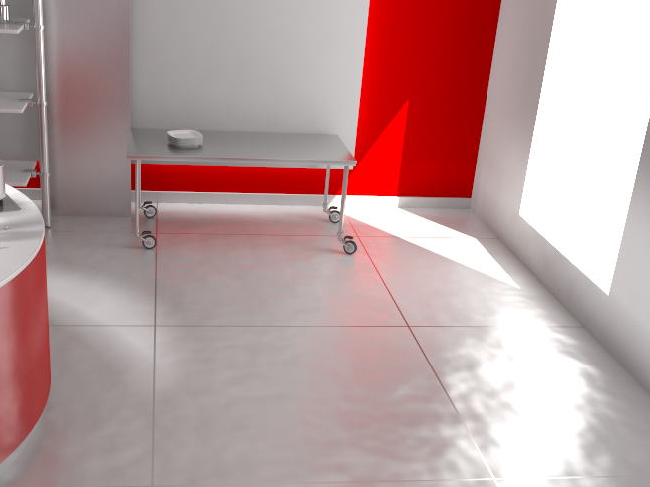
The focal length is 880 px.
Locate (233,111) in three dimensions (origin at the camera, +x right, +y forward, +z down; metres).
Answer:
(-0.68, 6.57, -0.98)

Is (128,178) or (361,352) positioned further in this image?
(128,178)

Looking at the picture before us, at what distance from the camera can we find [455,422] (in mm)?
4332

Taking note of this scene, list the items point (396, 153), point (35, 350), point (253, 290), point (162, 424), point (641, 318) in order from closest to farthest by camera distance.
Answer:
1. point (35, 350)
2. point (162, 424)
3. point (641, 318)
4. point (253, 290)
5. point (396, 153)

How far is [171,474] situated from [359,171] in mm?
3953

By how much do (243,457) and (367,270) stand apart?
2.38 metres

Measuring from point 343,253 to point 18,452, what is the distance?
307 cm

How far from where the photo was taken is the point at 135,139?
6156 millimetres

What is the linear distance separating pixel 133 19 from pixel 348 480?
3.83m

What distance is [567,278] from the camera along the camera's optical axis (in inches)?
226

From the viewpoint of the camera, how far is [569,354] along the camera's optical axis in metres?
5.14

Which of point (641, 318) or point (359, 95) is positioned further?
point (359, 95)

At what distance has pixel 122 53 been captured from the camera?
6.22m

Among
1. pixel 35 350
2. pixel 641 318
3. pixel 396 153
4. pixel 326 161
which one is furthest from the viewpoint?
pixel 396 153

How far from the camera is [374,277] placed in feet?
19.6

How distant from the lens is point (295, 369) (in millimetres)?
4683

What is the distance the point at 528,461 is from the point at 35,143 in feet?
13.8

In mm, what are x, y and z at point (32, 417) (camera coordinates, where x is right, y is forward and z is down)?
(-1275, 3769, 760)

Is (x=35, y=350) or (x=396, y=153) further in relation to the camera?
(x=396, y=153)

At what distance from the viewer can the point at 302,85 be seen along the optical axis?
659 cm

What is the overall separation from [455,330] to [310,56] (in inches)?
95.1

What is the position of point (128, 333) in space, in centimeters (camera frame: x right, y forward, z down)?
(-111, 491, 50)

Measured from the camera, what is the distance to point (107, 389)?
4.32 metres
